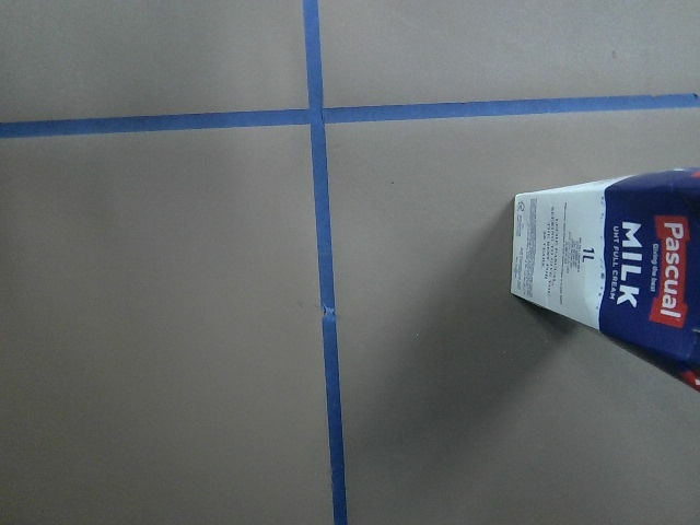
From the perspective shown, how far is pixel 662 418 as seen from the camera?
14.89 inches

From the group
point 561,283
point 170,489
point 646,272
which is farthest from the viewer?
point 170,489

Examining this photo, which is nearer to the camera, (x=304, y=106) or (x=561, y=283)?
(x=561, y=283)

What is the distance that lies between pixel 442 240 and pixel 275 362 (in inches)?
5.69

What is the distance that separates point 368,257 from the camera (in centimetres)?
35.1

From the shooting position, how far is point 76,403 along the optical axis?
0.352 m

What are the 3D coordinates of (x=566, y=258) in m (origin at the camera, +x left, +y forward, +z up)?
(-0.119, 0.281, 0.004)

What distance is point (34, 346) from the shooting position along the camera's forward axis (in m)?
0.346

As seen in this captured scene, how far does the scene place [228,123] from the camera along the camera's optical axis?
13.19 inches

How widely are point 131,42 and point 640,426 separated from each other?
0.446 m

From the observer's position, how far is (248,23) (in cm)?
32.8

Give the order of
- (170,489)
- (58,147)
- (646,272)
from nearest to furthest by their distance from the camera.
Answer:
(646,272), (58,147), (170,489)

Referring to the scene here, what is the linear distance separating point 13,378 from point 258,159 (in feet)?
0.741

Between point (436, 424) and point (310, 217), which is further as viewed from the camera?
point (436, 424)

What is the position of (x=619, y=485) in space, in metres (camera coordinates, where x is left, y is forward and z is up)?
(-0.203, 0.383, -0.166)

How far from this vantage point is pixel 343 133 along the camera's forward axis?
34.0 cm

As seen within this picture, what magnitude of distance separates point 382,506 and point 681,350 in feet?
0.816

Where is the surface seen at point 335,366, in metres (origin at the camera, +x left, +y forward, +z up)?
(0.011, 0.359, -0.072)

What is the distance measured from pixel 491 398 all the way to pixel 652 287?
17.4 centimetres

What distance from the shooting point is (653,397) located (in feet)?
1.233

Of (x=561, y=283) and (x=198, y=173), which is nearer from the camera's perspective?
(x=561, y=283)

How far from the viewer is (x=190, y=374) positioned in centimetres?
35.4

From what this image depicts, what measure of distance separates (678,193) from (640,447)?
10.20 inches
